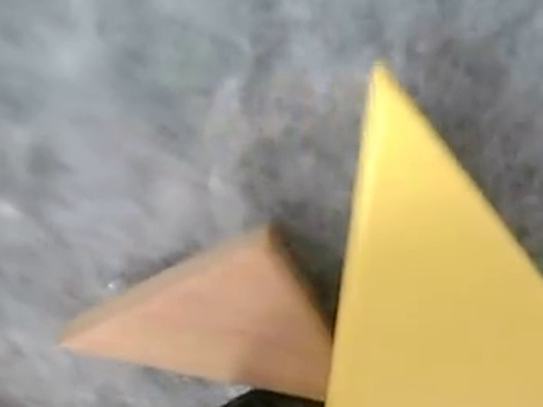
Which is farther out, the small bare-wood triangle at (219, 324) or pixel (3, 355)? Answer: Pixel (3, 355)
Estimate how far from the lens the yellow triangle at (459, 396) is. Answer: ~3.9 inches
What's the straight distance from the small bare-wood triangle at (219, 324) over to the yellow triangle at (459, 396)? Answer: ~1.4 inches
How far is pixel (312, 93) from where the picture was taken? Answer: ~3.7 inches
